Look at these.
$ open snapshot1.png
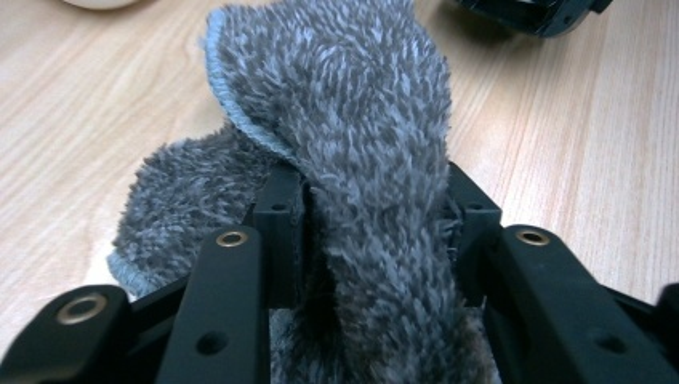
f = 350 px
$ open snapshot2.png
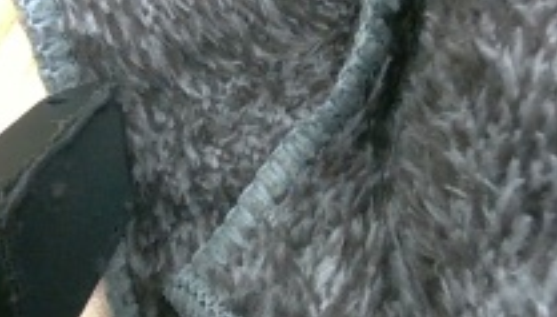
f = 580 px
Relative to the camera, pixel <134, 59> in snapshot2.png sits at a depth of 0.11 meters.
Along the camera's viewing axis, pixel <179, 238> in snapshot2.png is 0.10 meters out.
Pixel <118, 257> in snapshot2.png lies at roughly 0.10 meters from the camera.
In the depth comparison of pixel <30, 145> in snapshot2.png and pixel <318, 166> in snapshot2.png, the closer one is pixel <30, 145> in snapshot2.png.
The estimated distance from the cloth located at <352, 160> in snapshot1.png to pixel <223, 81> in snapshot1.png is 0.05 meters.
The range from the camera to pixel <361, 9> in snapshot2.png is 0.10 meters.
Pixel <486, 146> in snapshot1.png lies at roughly 0.16 meters from the camera.
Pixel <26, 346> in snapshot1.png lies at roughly 0.05 meters from the camera.
